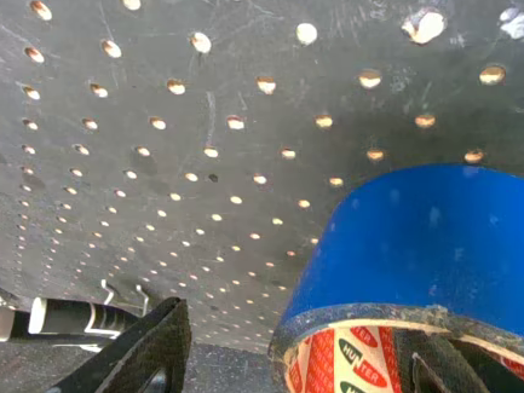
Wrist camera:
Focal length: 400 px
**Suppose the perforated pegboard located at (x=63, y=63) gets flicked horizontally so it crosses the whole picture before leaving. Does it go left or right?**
right

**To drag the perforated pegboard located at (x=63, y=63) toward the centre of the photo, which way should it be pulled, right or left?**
right

